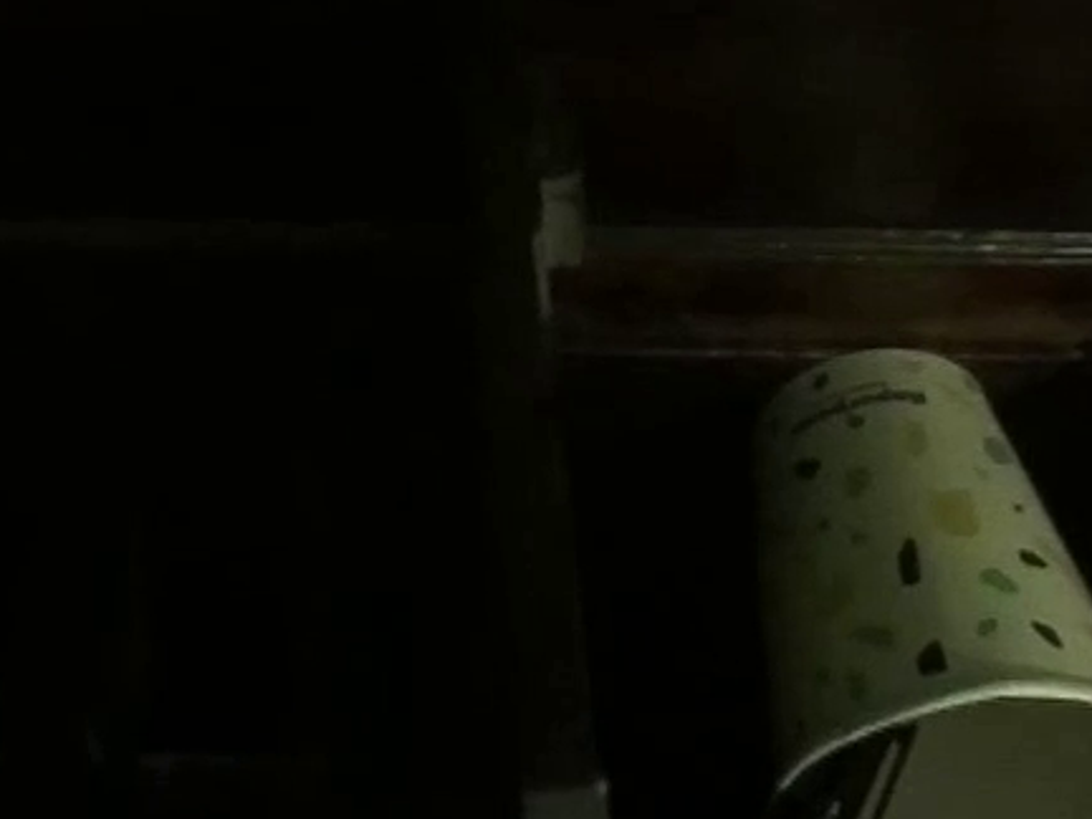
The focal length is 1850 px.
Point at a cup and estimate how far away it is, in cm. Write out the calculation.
Position in the image: (969, 779)
Opposite edges: (771, 682), (1074, 570)
Apparent span = √((1074 - 771)² + (682 - 570)²) = 323 px
Real span ≈ 7.1 cm
Distance = focal length · real span / apparent span = 1850 · 7.1 / 323 = 40.7 cm
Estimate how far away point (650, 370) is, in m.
0.469
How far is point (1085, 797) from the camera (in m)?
0.410
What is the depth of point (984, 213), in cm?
44.4
